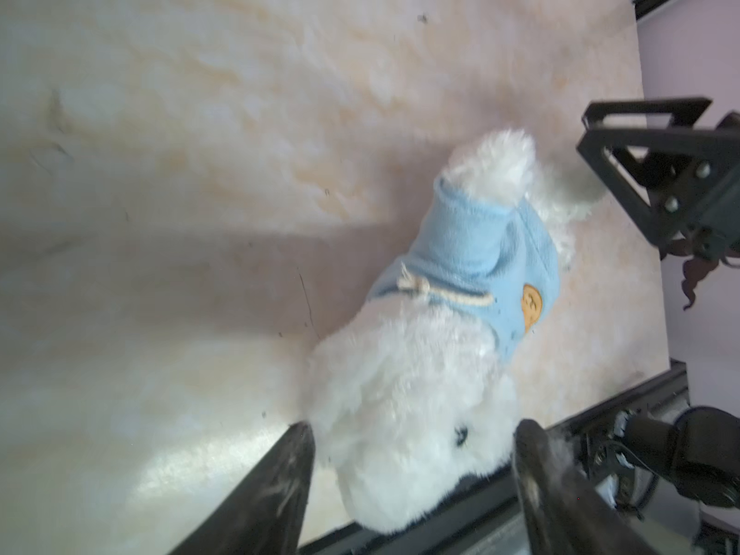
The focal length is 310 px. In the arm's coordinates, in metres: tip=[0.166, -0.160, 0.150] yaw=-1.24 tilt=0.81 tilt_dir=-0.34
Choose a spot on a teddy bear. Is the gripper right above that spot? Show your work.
Teddy bear: pixel (414, 417)
Where the gripper would land: (352, 407)
Gap right in the image ≈ 0.019 m
Gap up in the image ≈ -0.003 m
Image right, in the arm's axes = (cos(yaw), sin(yaw)) = (cos(-1.24), sin(-1.24)) = (0.325, -0.946)
Image up, in the arm's axes = (-sin(yaw), cos(yaw)) = (0.946, 0.325)
Move = gap right × image right + gap up × image up = 0.019 × (0.325, -0.946) + (-0.003) × (0.946, 0.325) = (0.003, -0.019) m
New position = tip + move = (0.166, -0.160) + (0.003, -0.019) = (0.169, -0.179) m
Length of the move = √(0.003² + (-0.019)²) = 0.019 m
Lined up (within 0.02 m)? 0.019 < 0.02, so yes
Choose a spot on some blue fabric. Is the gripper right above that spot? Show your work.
Blue fabric: pixel (482, 247)
Where the gripper would land: (352, 407)
Gap right in the image ≈ 0.077 m
Gap up in the image ≈ 0.070 m
Image right, in the arm's axes = (cos(yaw), sin(yaw)) = (cos(-1.24), sin(-1.24)) = (0.325, -0.946)
Image up, in the arm's axes = (-sin(yaw), cos(yaw)) = (0.946, 0.325)
Move = gap right × image right + gap up × image up = 0.077 × (0.325, -0.946) + 0.070 × (0.946, 0.325) = (0.091, -0.050) m
New position = tip + move = (0.166, -0.160) + (0.091, -0.050) = (0.257, -0.210) m
Length of the move = √(0.091² + (-0.050)²) = 0.104 m
Lined up (within 0.02 m)? 0.104 ≥ 0.02, so no
